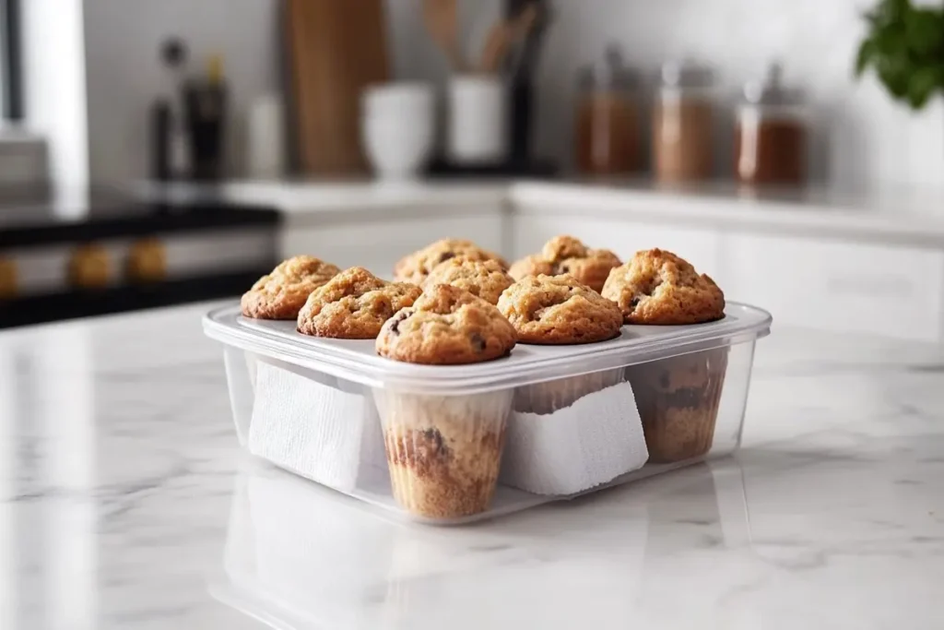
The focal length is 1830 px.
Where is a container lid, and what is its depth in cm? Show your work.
Position in the image: (481, 373)
Endpoints: (207, 336), (764, 336)
Span in the image = 764 − 207 = 557 px
Physical span ≈ 29.6 cm
Distance = focal length × physical span / span in the image = 1830 × 29.6 / 557 = 97.2 cm
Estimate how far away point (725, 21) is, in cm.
306.4
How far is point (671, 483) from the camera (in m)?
1.04
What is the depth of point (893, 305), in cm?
228.9
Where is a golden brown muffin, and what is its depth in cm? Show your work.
Position in the image: (446, 329)
Endpoints: (381, 332), (513, 327)
Span in the image = √((513 − 381)² + (332 − 327)²) = 132 px
Physical span ≈ 6.8 cm
Distance = focal length × physical span / span in the image = 1830 × 6.8 / 132 = 94.3 cm
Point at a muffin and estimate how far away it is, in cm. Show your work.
Position in the image: (444, 424)
Endpoints: (441, 517), (446, 286)
Span in the image = √((446 − 441)² + (517 − 286)²) = 231 px
Physical span ≈ 11.9 cm
Distance = focal length × physical span / span in the image = 1830 × 11.9 / 231 = 94.3 cm
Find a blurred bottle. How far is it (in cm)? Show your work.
Position in the image: (170, 117)
Endpoints: (166, 180), (173, 38)
Span in the image = √((173 − 166)² + (180 − 38)²) = 142 px
Physical span ≈ 23.6 cm
Distance = focal length × physical span / span in the image = 1830 × 23.6 / 142 = 304.1 cm
